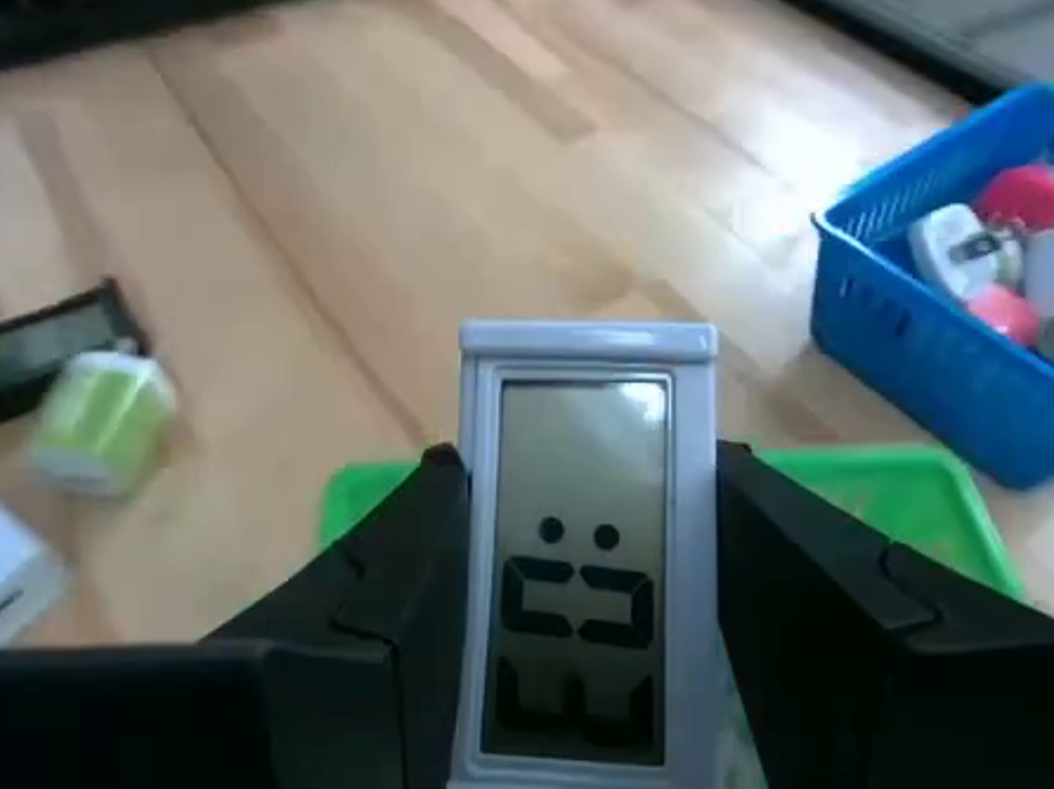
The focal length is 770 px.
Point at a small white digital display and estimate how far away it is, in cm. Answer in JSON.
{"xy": [573, 683], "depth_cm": 9.8}
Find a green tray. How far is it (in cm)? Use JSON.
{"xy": [899, 485], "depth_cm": 19.0}
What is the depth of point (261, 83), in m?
0.392
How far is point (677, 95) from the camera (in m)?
0.402
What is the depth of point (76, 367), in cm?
23.1
